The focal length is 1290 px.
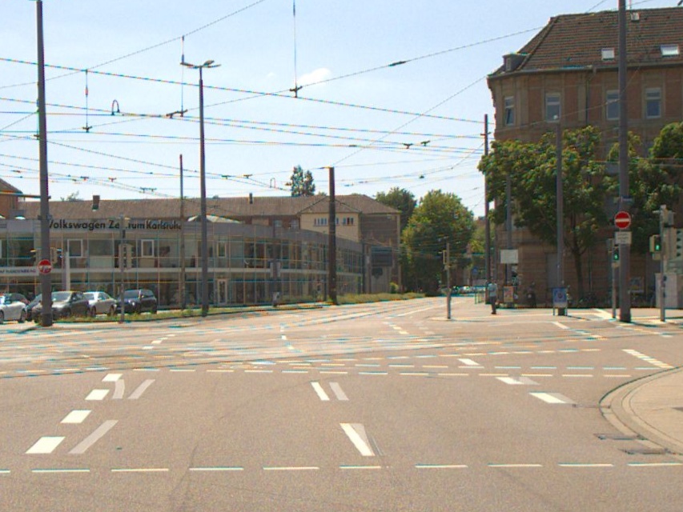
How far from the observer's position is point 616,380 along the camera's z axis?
22.5 meters

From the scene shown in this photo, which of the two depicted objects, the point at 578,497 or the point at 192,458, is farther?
the point at 192,458

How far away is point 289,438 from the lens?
46.2ft

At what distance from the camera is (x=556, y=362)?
2631 cm

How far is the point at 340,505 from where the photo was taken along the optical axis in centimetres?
962

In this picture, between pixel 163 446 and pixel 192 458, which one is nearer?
pixel 192 458

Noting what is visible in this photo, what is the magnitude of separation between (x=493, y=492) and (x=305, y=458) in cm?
248

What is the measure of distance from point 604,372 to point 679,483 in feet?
42.6

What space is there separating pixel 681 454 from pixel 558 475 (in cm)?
243

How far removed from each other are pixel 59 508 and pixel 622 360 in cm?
1954

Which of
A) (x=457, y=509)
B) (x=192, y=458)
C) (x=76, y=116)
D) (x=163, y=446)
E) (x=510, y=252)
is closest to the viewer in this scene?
(x=457, y=509)

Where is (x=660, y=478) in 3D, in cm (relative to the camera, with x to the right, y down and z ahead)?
(272, 183, 1137)

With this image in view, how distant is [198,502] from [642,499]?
136 inches

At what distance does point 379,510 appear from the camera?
31.0 feet

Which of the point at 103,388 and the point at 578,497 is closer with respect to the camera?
the point at 578,497

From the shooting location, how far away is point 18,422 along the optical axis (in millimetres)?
15324

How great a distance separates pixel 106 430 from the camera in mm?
14681

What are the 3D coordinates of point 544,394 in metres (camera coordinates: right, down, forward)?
(3.02, 1.99, 19.72)

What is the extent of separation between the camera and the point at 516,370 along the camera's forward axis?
961 inches

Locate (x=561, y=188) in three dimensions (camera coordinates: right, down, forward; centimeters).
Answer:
(1338, -394, 8105)

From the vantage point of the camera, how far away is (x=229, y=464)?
11951 mm

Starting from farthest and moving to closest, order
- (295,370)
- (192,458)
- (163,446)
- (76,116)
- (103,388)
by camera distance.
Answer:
1. (76,116)
2. (295,370)
3. (103,388)
4. (163,446)
5. (192,458)

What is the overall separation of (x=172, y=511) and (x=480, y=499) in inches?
98.2
